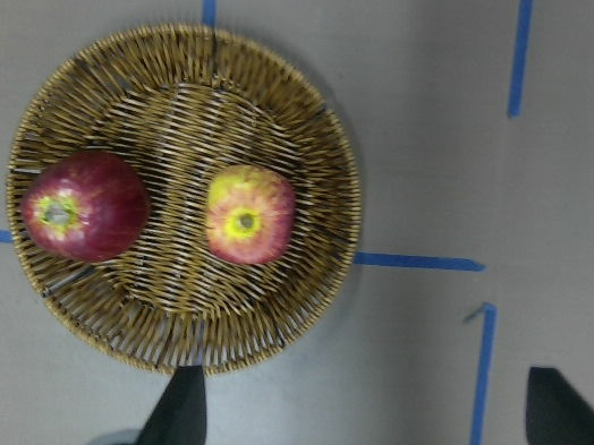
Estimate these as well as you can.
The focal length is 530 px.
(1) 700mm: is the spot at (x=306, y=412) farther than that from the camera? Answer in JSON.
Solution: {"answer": false}
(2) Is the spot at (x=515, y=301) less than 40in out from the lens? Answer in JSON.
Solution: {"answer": true}
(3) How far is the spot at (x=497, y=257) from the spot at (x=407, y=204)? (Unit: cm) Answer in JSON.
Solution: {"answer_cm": 8.6}
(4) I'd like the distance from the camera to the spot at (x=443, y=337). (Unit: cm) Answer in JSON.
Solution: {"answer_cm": 43.5}
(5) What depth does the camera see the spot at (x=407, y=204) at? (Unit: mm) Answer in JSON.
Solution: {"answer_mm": 417}
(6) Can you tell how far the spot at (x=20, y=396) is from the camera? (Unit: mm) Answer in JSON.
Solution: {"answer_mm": 442}
